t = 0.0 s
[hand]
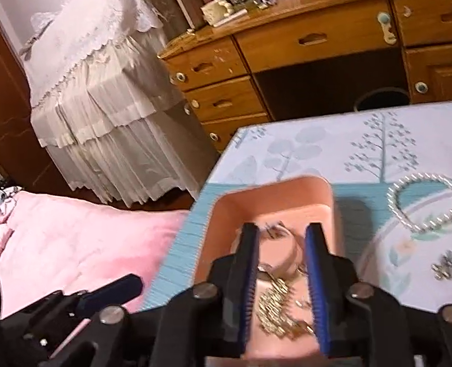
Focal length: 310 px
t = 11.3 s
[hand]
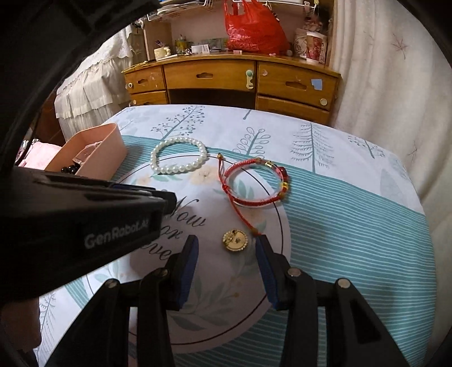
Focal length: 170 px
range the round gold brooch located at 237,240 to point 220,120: 8 inches.
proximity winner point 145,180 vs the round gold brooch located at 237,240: The round gold brooch located at 237,240.
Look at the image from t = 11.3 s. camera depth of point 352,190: 6 inches.
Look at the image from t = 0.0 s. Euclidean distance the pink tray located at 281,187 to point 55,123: 73 inches.
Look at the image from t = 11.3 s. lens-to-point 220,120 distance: 10 inches.
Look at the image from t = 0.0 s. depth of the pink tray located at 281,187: 12 inches.
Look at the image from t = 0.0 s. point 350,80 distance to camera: 44 inches.
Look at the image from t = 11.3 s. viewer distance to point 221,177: 7 inches.
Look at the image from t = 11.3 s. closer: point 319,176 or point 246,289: Point 246,289.
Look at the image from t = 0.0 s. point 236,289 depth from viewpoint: 3 inches.
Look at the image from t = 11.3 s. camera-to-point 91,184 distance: 4 inches.
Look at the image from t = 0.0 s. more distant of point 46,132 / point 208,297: Point 46,132.
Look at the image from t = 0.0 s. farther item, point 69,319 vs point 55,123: Point 55,123.
